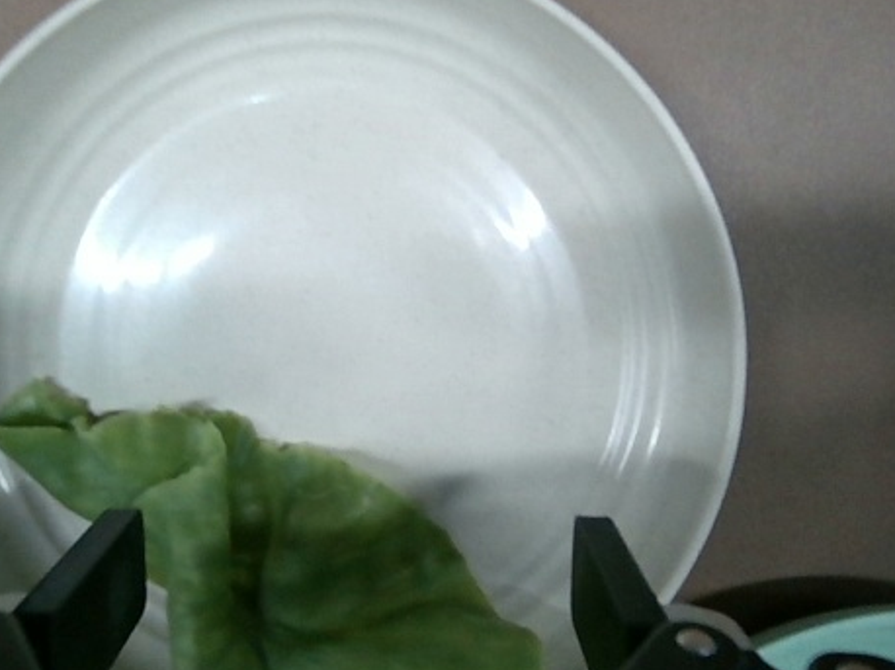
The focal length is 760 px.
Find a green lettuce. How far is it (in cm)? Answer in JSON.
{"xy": [325, 606], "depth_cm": 18.1}
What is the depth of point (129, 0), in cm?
17.1
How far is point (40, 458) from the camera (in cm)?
18.3
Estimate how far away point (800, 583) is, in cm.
20.2
